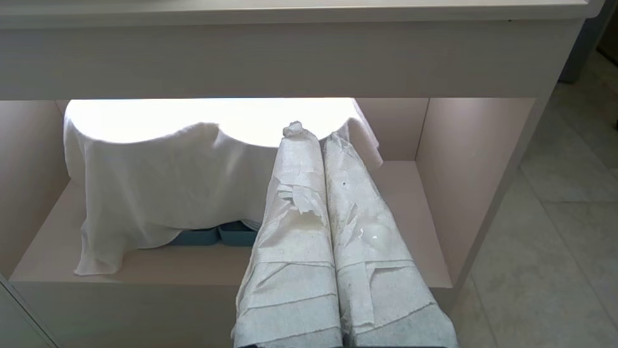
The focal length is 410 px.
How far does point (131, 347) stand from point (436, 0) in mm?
930

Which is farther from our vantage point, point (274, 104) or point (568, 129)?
point (568, 129)

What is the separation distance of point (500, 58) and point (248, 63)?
0.274 meters

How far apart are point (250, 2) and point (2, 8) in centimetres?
26.3

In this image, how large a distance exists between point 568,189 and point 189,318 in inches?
52.47

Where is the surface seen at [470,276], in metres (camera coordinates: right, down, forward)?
(0.469, 0.299, 1.228)

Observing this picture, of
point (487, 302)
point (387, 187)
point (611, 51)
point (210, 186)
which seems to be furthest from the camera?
point (611, 51)

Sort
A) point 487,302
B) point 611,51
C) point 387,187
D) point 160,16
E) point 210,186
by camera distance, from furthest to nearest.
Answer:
point 611,51 > point 487,302 > point 387,187 > point 210,186 > point 160,16

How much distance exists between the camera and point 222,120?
67.9 cm

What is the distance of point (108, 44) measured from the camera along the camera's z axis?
43.5 cm

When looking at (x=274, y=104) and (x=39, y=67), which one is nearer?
(x=39, y=67)

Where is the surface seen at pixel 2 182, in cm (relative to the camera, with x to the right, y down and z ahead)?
(-56.9, 1.6, 73.2)

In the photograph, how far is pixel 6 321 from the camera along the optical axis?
2.754ft

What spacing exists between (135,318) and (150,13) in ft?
2.149

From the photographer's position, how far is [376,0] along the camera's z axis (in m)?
0.423

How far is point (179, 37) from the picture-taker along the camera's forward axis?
432mm

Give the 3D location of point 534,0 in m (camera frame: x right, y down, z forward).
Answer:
(0.224, -0.173, 0.424)

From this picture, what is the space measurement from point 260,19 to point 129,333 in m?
0.762

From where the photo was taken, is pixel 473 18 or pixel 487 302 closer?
pixel 473 18

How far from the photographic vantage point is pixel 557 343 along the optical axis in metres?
1.099

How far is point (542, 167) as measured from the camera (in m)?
1.550

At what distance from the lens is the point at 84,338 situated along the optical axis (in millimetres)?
889

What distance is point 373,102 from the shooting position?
918 millimetres
